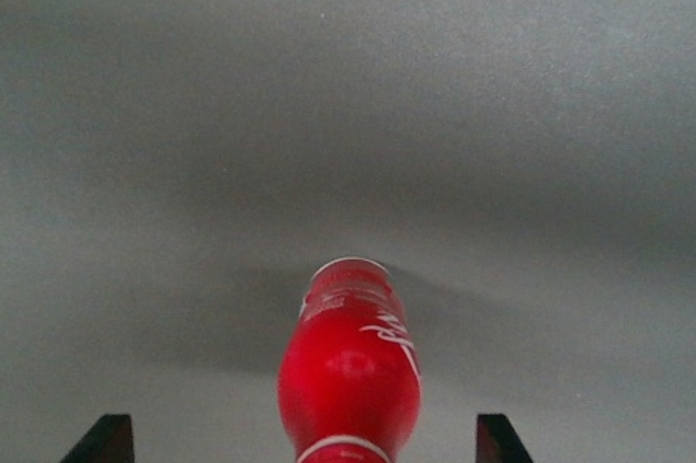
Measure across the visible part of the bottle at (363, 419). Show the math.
Actual span ≈ 4.1 cm
Edge pixels: (283, 424), (417, 417)
Span in the image = √((417 - 283)² + (424 - 417)²) = 134 px
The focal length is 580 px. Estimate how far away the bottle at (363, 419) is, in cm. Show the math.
Depth = focal length × actual span / span in the image = 580 × 4.1 / 134 = 17.7 cm
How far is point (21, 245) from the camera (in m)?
0.31
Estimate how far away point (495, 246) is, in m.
0.30
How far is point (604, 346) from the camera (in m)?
0.30
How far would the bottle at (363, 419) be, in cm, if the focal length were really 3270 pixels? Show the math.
Depth = focal length × actual span / span in the image = 3270 × 4.1 / 134 = 100.1 cm
